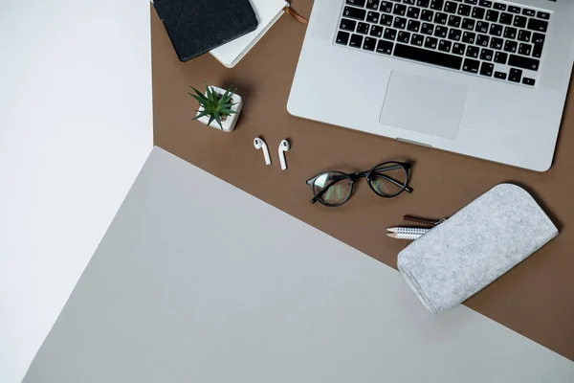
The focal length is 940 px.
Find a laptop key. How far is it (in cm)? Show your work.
Position in the image: (428, 56)
Edges: (394, 50), (461, 63)
Apparent size = √((461 - 394)² + (63 - 50)²) = 68 px
True size ≈ 9.2 cm
Distance = focal length × true size / apparent size = 940 × 9.2 / 68 = 127.2 cm
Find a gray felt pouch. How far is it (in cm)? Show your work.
Position in the image: (474, 247)
Edges: (411, 287), (540, 207)
Apparent size = √((540 - 411)² + (287 - 207)²) = 152 px
True size ≈ 19.7 cm
Distance = focal length × true size / apparent size = 940 × 19.7 / 152 = 121.8 cm
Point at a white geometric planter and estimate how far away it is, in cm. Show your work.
Position in the image: (229, 119)
Edges: (211, 126), (238, 95)
Apparent size = √((238 - 211)² + (126 - 95)²) = 41 px
True size ≈ 5.7 cm
Distance = focal length × true size / apparent size = 940 × 5.7 / 41 = 130.7 cm
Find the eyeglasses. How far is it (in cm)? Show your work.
Position in the image: (345, 182)
Edges: (312, 191), (408, 175)
Apparent size = √((408 - 312)² + (191 - 175)²) = 97 px
True size ≈ 13.2 cm
Distance = focal length × true size / apparent size = 940 × 13.2 / 97 = 127.9 cm
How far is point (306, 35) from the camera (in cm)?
129.3
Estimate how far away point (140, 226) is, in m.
1.314
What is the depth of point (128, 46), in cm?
140.2
